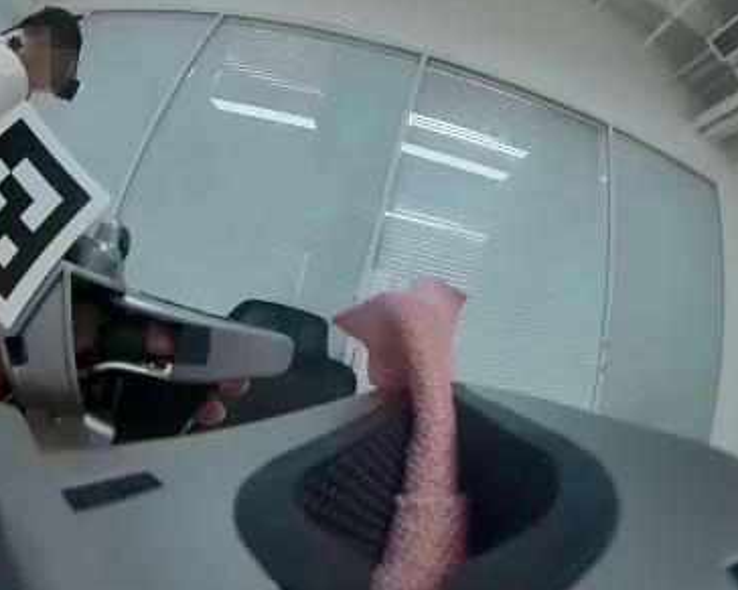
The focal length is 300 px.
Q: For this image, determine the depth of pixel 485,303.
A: Somewhere near 1120 mm.
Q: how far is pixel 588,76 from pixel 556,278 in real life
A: ~1256 mm
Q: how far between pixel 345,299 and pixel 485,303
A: 525 mm
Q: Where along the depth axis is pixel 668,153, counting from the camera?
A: The depth is 1126 mm.
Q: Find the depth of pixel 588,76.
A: Its depth is about 1156 mm.
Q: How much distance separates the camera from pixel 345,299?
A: 1104 mm from the camera.
